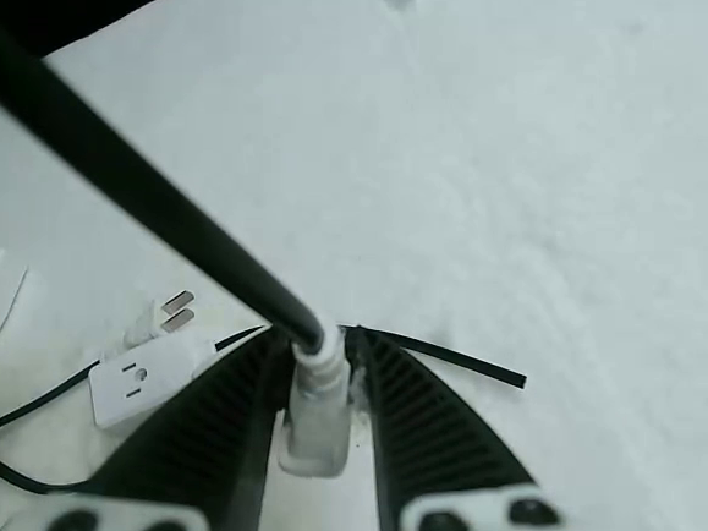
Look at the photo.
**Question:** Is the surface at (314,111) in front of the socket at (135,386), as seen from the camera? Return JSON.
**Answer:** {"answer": false}

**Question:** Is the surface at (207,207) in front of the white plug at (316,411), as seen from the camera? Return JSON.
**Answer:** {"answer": false}

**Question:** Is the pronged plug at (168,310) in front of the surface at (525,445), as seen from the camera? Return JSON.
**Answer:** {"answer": false}

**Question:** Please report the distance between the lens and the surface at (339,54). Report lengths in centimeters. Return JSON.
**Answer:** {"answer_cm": 31.0}

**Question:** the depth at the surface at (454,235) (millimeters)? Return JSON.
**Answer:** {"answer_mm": 237}

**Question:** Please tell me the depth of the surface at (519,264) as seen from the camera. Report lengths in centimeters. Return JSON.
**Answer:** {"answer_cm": 22.3}

